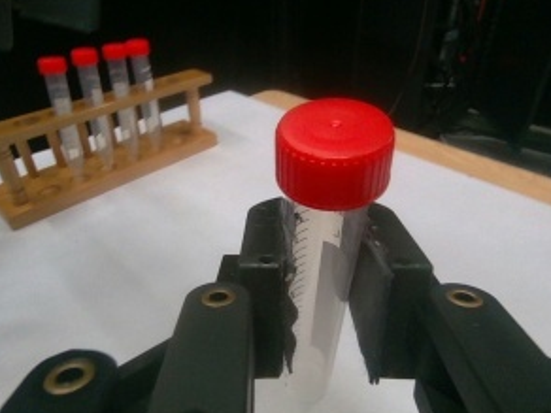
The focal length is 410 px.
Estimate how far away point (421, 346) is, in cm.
7.3
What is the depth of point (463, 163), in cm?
50.1
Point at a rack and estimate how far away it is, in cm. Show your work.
Pixel: (36, 191)
Endpoints: (1, 177), (201, 122)
Span in the image = sqrt((201 - 1)**2 + (177 - 122)**2) = 207 px
Physical span ~ 21.7 cm
Distance from the camera = focal length * physical span / span in the image = 410 * 21.7 / 207 = 43.0 cm
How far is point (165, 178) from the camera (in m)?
0.439
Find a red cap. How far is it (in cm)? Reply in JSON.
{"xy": [334, 142], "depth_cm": 5.7}
